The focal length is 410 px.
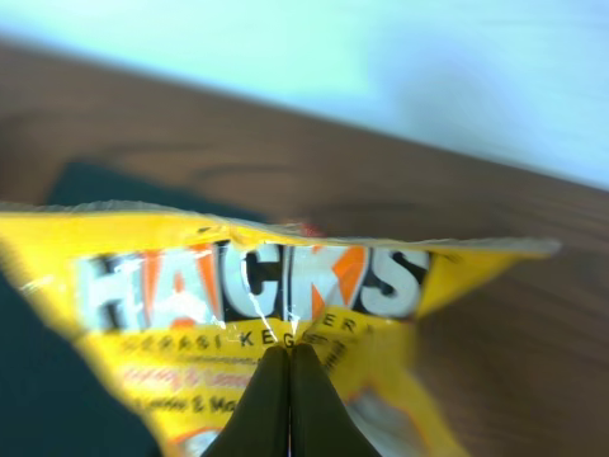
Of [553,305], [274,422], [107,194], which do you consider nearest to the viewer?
[274,422]

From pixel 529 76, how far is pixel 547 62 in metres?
0.01

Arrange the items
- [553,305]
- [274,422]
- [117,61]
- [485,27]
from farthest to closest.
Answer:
[117,61], [553,305], [485,27], [274,422]

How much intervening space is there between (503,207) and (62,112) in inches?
16.72

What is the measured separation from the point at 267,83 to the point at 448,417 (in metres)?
0.33

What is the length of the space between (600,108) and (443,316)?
0.20 metres

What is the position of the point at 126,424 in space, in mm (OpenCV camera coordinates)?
(-106, 116, 237)

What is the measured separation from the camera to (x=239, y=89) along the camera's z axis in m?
0.41

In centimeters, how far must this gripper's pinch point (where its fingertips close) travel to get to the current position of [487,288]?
28.3

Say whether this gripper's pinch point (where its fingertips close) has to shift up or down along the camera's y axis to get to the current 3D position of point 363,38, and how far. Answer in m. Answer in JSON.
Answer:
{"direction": "up", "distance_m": 0.187}

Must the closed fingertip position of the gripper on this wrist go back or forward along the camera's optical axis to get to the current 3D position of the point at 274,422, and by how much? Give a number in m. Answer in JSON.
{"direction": "back", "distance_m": 0.032}

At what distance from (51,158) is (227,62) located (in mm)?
190

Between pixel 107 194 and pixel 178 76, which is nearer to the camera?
pixel 107 194

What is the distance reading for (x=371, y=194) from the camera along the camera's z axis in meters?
0.37

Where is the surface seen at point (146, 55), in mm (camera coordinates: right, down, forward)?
(-164, -179, 415)

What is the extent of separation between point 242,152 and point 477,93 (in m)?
0.21

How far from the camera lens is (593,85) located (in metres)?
0.31

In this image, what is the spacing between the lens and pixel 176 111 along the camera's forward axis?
39.9 cm

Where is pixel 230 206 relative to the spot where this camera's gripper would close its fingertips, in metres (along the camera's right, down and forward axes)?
(-0.060, -0.054, 0.263)

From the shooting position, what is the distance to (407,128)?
40.1 cm

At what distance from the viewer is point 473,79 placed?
13.21 inches

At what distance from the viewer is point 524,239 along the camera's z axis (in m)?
0.35

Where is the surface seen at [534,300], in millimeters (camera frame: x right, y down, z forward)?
(180, 56, 331)

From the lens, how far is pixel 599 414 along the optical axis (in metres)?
0.30

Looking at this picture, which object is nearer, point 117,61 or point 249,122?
point 249,122

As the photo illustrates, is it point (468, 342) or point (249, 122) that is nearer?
point (468, 342)

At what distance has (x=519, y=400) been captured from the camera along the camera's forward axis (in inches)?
11.83
